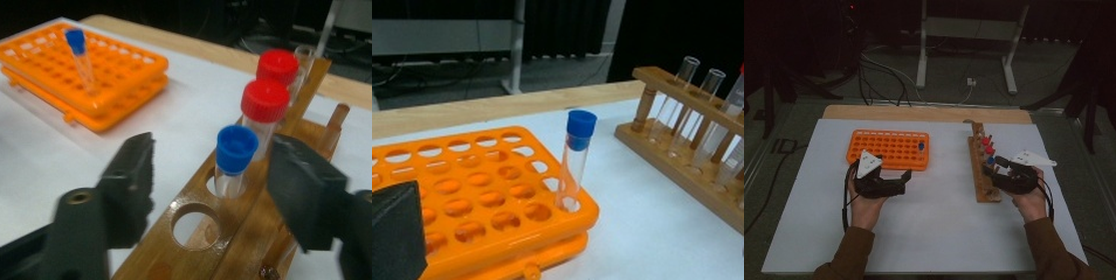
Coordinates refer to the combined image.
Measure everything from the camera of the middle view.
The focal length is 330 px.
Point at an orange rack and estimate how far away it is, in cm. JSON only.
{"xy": [460, 190], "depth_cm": 21.8}
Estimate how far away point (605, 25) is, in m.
2.51
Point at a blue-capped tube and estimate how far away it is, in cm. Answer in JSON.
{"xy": [575, 158], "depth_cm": 19.6}
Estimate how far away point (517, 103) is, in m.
0.48
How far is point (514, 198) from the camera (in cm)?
21.8
